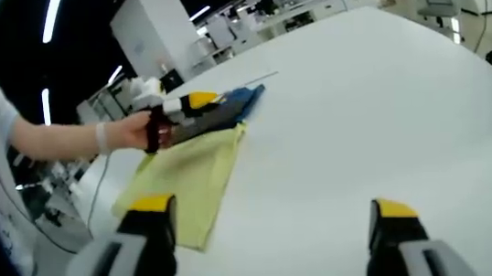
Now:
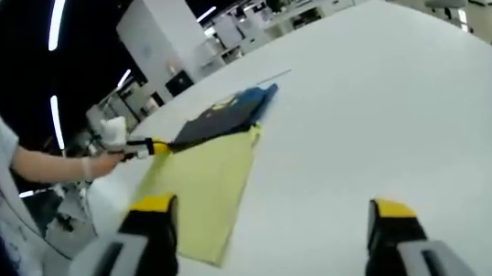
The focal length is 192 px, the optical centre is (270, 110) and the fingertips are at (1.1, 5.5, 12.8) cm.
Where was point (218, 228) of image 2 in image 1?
[203, 216]
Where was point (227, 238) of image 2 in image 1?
[212, 225]
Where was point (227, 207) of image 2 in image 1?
[211, 198]
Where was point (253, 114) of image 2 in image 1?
[240, 113]
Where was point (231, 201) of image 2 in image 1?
[216, 192]
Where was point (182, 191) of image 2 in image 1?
[171, 185]
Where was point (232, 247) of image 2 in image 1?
[216, 232]
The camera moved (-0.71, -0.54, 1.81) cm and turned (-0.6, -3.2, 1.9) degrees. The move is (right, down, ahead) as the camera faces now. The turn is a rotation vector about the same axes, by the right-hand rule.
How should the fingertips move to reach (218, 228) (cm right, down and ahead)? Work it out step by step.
Match in image 1: (203, 216)
Lens distortion: too large to triangulate
Estimated depth ≈ 19.4 cm
Right of the camera ≈ -6.3 cm
Down from the camera ≈ 14.2 cm
Offset = (right, down, depth) − fingertips = (-6.3, 14.2, 19.4) − (1.1, 5.5, 12.8) = (-7.4, 8.7, 6.6) cm
If I closed now, would that point be between the fingertips? no
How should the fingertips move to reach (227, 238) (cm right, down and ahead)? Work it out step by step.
Match in image 1: (212, 225)
Lens distortion: too large to triangulate
Estimated depth ≈ 17.8 cm
Right of the camera ≈ -4.8 cm
Down from the camera ≈ 14.4 cm
Offset = (right, down, depth) − fingertips = (-4.8, 14.4, 17.8) − (1.1, 5.5, 12.8) = (-5.9, 8.9, 5.0) cm
If I closed now, would that point be between the fingertips? no
